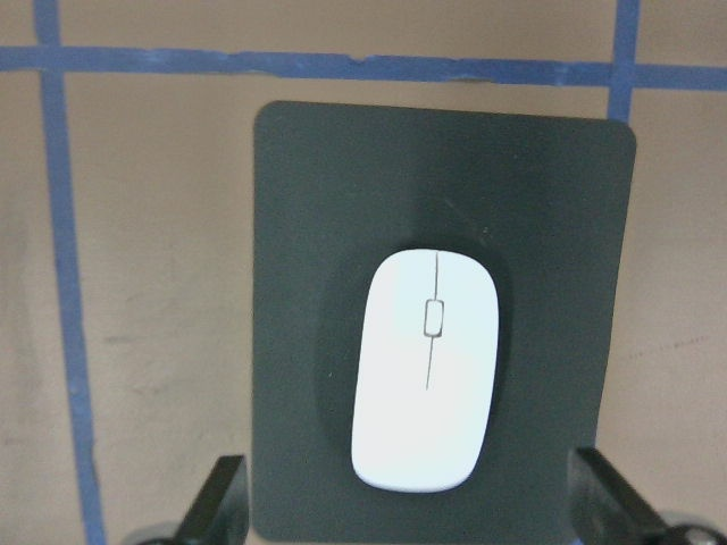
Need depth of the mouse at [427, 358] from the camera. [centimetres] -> It's roughly 21.7 centimetres from the lens.
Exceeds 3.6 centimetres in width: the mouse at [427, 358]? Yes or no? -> yes
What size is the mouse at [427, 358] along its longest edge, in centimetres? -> Maybe 11.0 centimetres.
